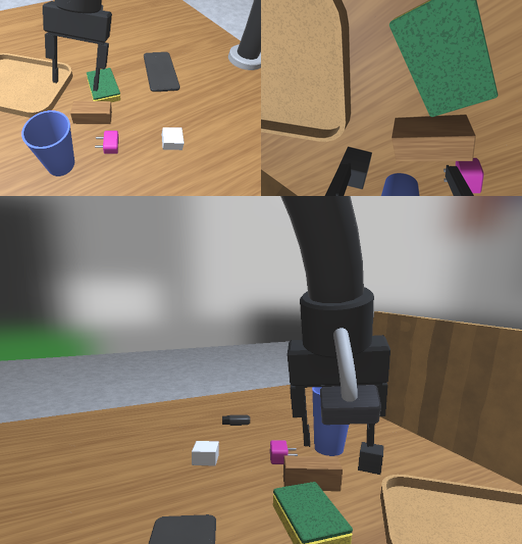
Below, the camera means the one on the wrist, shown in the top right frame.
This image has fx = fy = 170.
Input: What distance is the block @ <433, 138> from the camera at?
Output: 16.2 cm.
Input: So how far away from us is point <342, 36> in this picture?
Output: 14.4 cm.
Input: Estimate the camera's range to the sponge @ <446, 54>.
Output: 13.2 cm.
Input: Say how far the sponge @ <446, 54> is from the block @ <433, 138>.
Output: 7.8 cm.
Input: Point <395, 192> is how far from the charger @ <471, 174>?
Output: 9.5 cm.
Input: The charger @ <471, 174> and point <488, 60>: which of them is farther from the lens?
Output: The charger @ <471, 174>.
Input: How much distance separates the camera from point <365, 11>?
Output: 14.8 cm.
Input: How much distance separates the camera from point <510, 21>?
Output: 13.9 cm.
